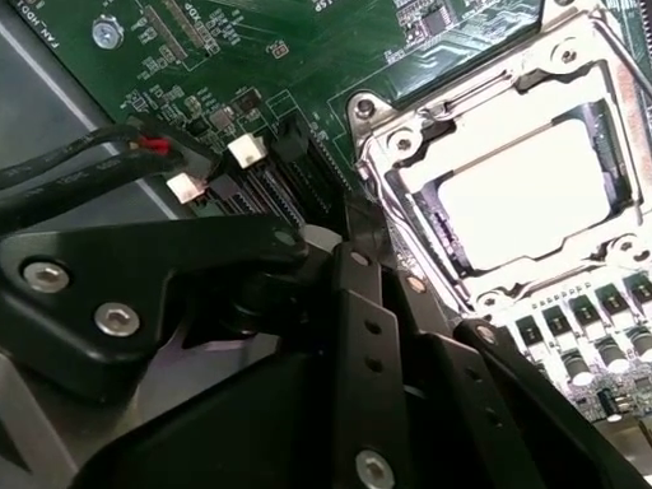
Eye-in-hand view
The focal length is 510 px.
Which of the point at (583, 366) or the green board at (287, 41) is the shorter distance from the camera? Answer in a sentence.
That's the green board at (287, 41).
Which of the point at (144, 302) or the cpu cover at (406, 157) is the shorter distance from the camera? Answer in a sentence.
That's the point at (144, 302).
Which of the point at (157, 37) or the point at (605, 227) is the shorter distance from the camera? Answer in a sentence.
That's the point at (157, 37).
